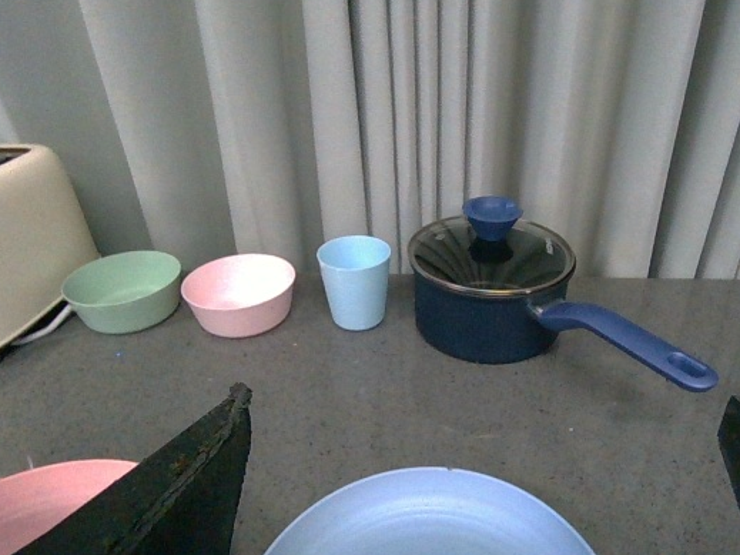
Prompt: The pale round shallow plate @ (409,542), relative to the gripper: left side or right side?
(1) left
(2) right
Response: 1

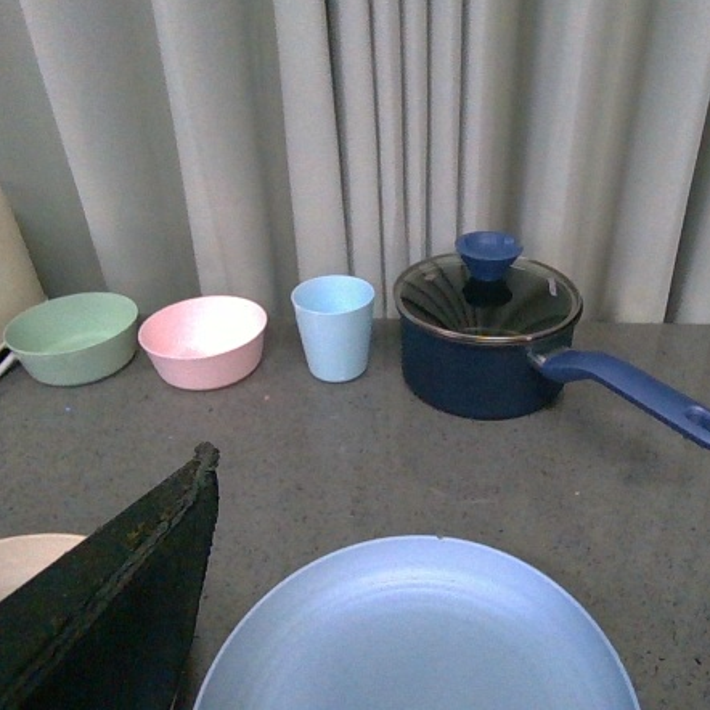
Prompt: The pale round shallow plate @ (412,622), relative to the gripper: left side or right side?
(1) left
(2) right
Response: 1

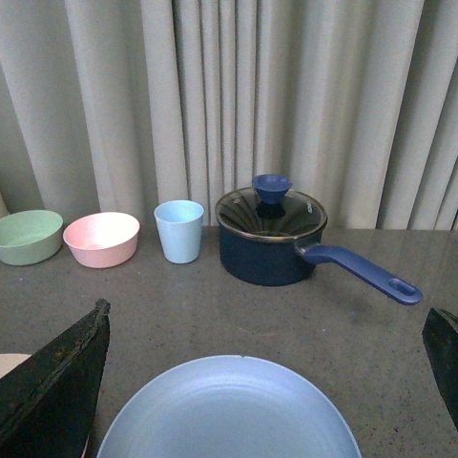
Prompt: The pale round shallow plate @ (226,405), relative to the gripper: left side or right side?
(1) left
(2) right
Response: 1

